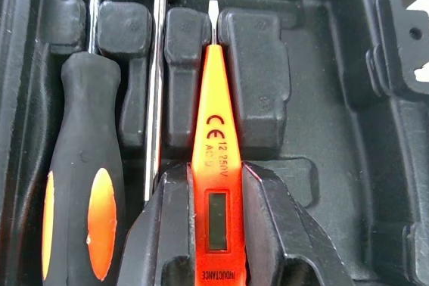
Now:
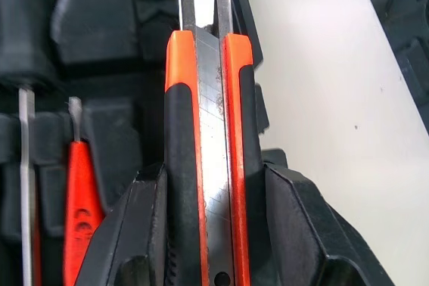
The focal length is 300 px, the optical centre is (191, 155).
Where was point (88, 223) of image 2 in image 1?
[222, 132]
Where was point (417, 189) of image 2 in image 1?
out of view
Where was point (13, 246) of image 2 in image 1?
[129, 148]
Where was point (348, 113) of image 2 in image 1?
out of view
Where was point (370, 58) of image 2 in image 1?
out of view
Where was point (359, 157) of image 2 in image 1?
out of view
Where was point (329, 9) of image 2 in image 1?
out of view
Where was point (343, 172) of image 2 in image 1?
out of view
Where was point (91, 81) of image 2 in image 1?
out of view
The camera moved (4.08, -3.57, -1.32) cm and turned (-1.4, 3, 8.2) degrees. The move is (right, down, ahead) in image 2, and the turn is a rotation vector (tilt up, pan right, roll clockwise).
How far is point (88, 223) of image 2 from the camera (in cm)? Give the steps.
Match in image 1: (222, 132)
Lens distortion: small
Corrected for the turn = (222, 132) rotated by (1.4, -3, -8.2) degrees = (202, 122)
Disparity in x = 202 - 88 = 114 px
Pixels from centre = 202 - 191 = 11 px
Depth = (focal length * move right - pixels from centre * move ahead) / disparity = (300 * 4.08 - 11 * (-1.32)) / 114 = (1224 - (-14.52)) / 114 = 1238.52 / 114 = 10.9 cm
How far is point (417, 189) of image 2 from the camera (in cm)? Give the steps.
Match in image 1: out of view, so can't triangulate
Depth by eye ~ 14.7 cm
